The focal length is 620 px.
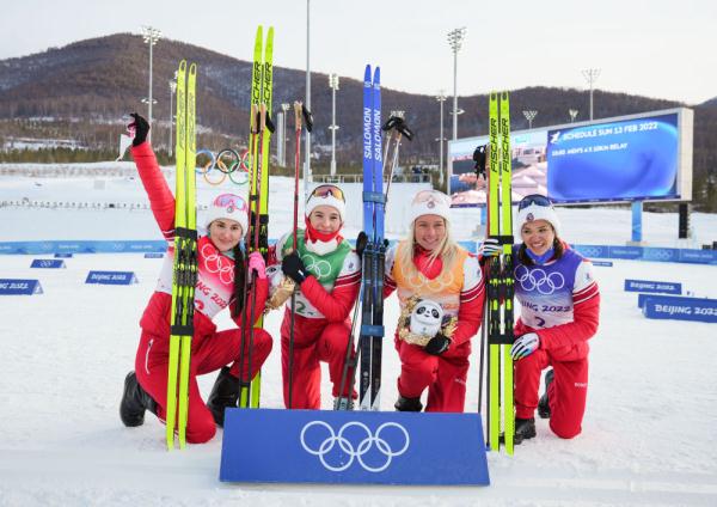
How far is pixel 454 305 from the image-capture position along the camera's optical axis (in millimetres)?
3275

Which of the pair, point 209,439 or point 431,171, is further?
point 431,171

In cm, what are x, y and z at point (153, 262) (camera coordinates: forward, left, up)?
(1580, 525, -23)

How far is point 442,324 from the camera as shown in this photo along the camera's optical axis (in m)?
3.21

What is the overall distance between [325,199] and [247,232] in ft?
1.50

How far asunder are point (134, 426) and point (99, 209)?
2860 centimetres

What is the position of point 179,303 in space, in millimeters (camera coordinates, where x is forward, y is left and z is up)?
(2998, 868, -241)

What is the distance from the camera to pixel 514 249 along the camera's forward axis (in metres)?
3.45

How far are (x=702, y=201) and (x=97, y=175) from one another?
45939mm

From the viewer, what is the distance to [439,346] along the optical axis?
3.12 metres

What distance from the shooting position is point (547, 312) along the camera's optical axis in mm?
3381

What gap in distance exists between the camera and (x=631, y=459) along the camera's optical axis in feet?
9.57

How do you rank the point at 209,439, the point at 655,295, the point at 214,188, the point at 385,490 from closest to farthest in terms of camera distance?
the point at 385,490
the point at 209,439
the point at 655,295
the point at 214,188

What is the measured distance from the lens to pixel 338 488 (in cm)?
251

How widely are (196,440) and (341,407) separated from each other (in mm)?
771

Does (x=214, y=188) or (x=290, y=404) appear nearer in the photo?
(x=290, y=404)

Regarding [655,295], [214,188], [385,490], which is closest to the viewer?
[385,490]

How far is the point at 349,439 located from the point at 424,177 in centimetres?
3033

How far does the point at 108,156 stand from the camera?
176ft

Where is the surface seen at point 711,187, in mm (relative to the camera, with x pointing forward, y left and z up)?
(48688, -27854, 5231)

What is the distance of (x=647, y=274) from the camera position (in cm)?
1441

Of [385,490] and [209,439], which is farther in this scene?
[209,439]

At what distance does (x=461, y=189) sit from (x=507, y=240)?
24605 millimetres
